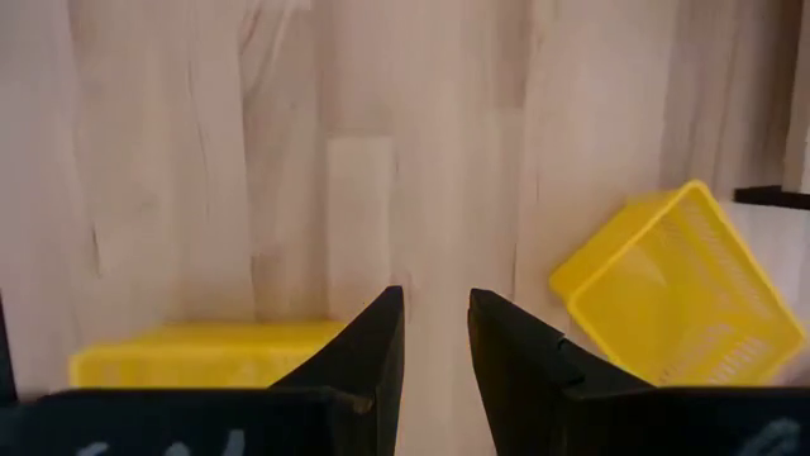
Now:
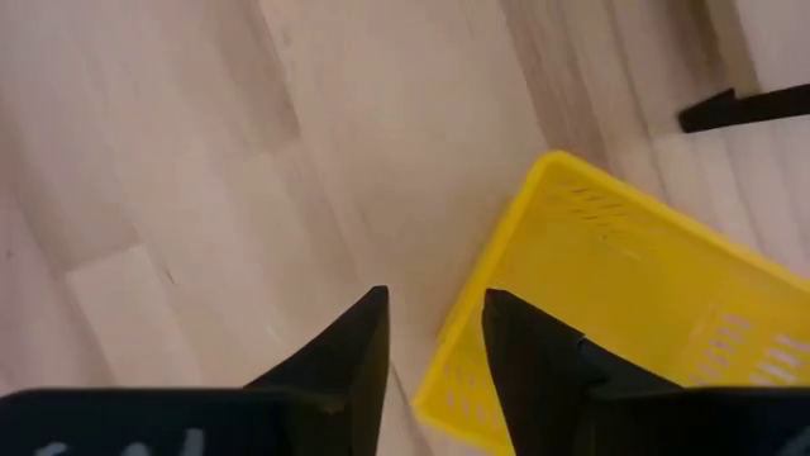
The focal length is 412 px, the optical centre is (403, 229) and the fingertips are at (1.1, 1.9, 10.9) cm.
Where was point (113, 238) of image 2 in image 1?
[369, 122]
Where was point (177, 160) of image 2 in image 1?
[437, 87]
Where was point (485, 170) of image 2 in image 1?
[618, 174]
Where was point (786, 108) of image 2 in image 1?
out of view
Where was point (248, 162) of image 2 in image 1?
[481, 113]
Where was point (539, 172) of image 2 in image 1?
[684, 191]
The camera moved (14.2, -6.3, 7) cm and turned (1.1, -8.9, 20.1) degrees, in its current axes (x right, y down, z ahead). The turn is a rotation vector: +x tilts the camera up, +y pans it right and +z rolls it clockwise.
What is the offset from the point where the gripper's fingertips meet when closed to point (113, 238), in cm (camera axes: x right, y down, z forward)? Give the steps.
In image 1: (369, 122)
Lens distortion: small
Without the rotation = (369, 122) rotated by (-1.1, 8.9, -20.1) degrees = (399, 138)
Shift in x = 399 − 113 = 286 px
Pixels from centre = 399 − 403 = -4 px
Depth = (focal length × move right − pixels from centre × move ahead) ÷ shift = (412 × 14.2 − (-4) × 7) ÷ 286 = (5850.4 − (-28)) ÷ 286 = 5878.4 ÷ 286 = 20.6 cm
Right of the camera ≈ -14.7 cm
Down from the camera ≈ 0.5 cm
Offset = (right, down, depth) − fingertips = (-14.7, 0.5, 20.6) − (1.1, 1.9, 10.9) = (-15.8, -1.4, 9.7) cm
Between the fingers? no
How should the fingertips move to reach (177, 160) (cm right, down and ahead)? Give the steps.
In image 1: (437, 87)
Lens distortion: small
Without the rotation = (437, 87) rotated by (-1.1, 8.9, -20.1) degrees = (450, 79)
Shift in x = 450 − 177 = 273 px
Pixels from centre = 450 − 403 = 47 px
Depth = (focal length × move right − pixels from centre × move ahead) ÷ shift = (412 × 14.2 − 47 × 7) ÷ 273 = (5850.4 − 329) ÷ 273 = 5521.4 ÷ 273 = 20.2 cm
Right of the camera = (x − centre x) × depth ÷ focal length = (177 − 403) × 20.2 ÷ 412 = -11.1 cm
Down from the camera = (y − centre y) × depth ÷ focal length = (160 − 229) × 20.2 ÷ 412 = -3.4 cm
Offset = (right, down, depth) − fingertips = (-11.1, -3.4, 20.2) − (1.1, 1.9, 10.9) = (-12.2, -5.3, 9.3) cm
Between the fingers? no
